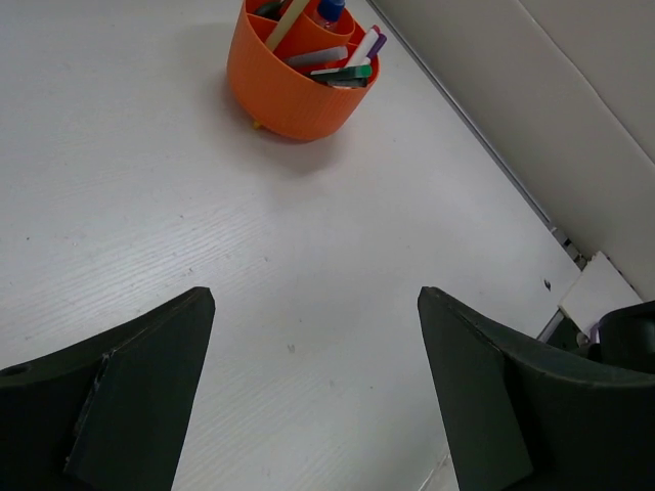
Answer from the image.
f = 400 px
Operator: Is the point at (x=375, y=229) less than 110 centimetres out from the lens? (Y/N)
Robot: Y
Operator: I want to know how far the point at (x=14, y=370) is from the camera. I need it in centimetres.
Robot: 7.5 centimetres
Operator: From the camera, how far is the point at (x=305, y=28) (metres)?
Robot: 0.369 metres
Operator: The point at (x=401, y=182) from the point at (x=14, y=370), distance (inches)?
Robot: 18.4 inches
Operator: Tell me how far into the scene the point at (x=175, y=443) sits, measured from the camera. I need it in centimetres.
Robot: 11.3 centimetres
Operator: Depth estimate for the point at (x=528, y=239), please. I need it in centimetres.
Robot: 57.5 centimetres
